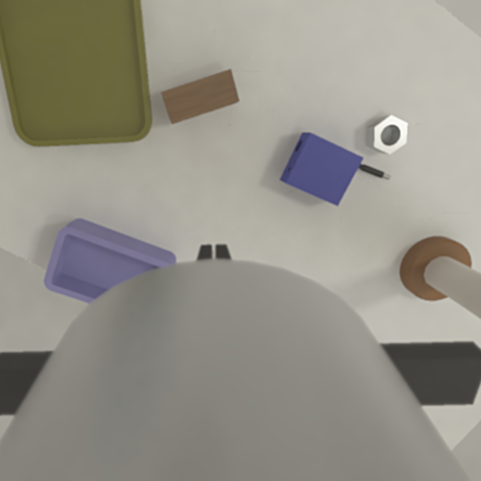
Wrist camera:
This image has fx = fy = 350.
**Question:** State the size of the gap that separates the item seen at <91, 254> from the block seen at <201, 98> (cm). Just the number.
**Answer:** 15.1

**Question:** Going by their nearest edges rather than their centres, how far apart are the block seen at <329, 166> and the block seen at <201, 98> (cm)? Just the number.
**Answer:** 8.7

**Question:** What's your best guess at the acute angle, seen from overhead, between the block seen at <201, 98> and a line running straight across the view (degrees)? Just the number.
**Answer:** 16

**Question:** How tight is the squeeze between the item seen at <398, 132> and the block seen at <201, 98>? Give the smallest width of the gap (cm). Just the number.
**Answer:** 16.3

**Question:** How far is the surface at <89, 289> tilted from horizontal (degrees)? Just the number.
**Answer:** 89

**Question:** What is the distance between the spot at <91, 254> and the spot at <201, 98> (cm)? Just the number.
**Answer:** 23.5

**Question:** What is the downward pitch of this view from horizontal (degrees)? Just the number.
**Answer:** 71

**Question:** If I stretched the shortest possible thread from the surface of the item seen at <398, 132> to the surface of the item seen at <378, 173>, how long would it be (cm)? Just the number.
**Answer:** 2.0

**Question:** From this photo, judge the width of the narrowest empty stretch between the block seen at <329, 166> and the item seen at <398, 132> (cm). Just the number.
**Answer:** 2.0

